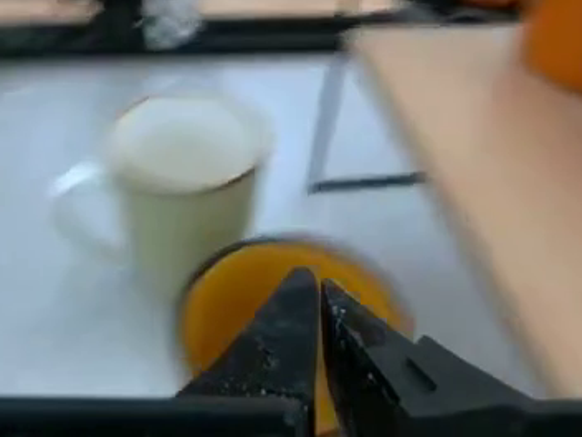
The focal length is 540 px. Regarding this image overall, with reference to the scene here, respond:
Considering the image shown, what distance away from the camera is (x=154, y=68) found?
0.570 metres

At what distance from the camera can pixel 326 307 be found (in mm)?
89

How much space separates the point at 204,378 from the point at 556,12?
33.4cm

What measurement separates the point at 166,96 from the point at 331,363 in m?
0.271

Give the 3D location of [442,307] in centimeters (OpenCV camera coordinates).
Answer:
(10.8, 6.3, 39.5)

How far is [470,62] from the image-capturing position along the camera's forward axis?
1.119 feet

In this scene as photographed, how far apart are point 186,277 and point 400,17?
501 millimetres

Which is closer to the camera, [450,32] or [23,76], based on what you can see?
[450,32]

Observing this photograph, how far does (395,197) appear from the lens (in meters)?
0.468

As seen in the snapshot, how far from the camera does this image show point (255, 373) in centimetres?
6.5

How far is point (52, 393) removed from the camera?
0.309 m

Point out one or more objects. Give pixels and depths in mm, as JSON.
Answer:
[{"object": "amber mug", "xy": [224, 292], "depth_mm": 275}]

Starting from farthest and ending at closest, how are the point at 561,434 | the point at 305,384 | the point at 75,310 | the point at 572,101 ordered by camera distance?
the point at 75,310 → the point at 572,101 → the point at 305,384 → the point at 561,434

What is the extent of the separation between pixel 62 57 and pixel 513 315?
1.740 ft

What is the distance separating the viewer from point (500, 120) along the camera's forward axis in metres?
0.296

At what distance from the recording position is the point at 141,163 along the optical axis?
0.282 meters

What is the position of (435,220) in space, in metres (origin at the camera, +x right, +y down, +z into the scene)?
(0.119, 0.002, 0.455)

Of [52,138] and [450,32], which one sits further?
[52,138]
